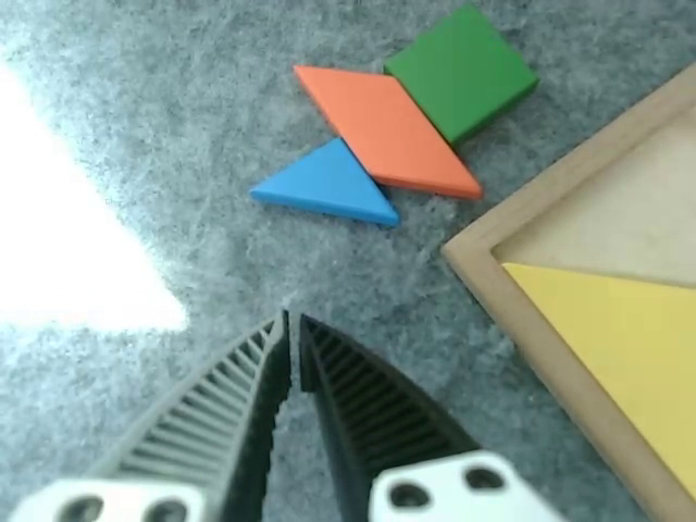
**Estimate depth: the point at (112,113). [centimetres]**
15.5 cm

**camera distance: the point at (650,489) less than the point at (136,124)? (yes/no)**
Yes

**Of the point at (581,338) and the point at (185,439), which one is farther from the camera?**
The point at (581,338)

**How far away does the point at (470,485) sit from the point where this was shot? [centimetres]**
7.6 cm

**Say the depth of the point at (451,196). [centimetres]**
14.5 cm

